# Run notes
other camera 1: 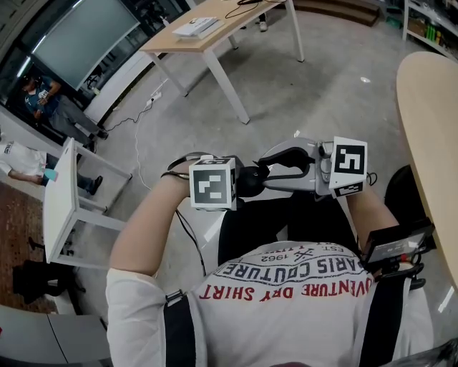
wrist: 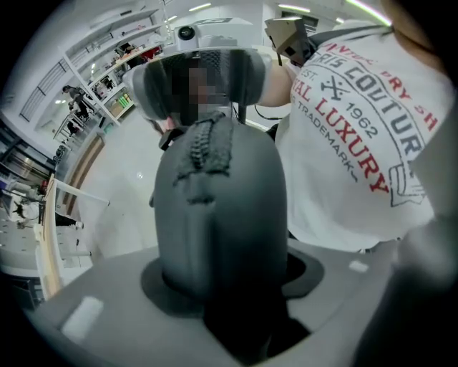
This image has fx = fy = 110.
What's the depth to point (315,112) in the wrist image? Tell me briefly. 13.3 cm, roughly.
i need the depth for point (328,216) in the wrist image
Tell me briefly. Estimated at 15.8 cm.
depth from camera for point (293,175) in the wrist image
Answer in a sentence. It's about 22.8 cm away.
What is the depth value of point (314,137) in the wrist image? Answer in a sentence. It's roughly 15.3 cm from the lens.
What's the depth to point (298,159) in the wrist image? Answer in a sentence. The camera is 20.6 cm from point (298,159) in the wrist image.
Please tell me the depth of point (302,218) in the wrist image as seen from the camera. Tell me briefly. About 22.3 cm from the camera.
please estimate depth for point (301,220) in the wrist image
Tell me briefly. Close to 22.7 cm.
